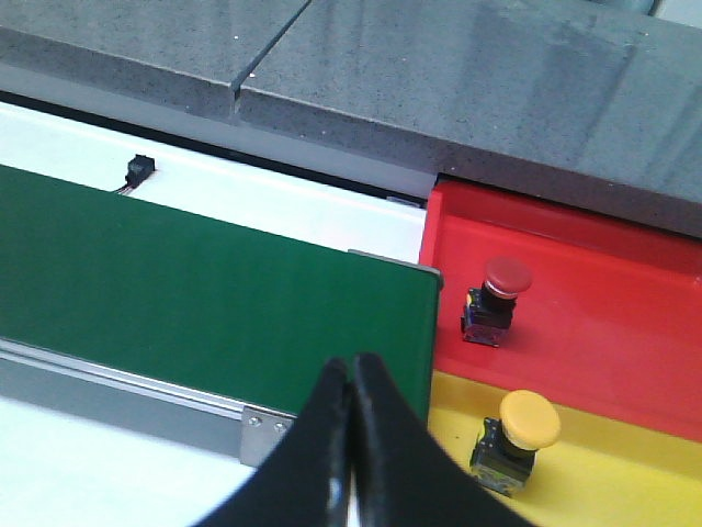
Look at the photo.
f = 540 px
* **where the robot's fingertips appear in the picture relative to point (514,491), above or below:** above
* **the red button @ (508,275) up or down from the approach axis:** down
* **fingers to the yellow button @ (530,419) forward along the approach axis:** 7.1 inches
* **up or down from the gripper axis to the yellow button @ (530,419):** down
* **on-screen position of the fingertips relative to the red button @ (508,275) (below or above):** below
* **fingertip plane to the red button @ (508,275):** 11.6 inches
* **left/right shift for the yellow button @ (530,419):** 4.3 inches right
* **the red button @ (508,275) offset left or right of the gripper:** 4.8 inches right
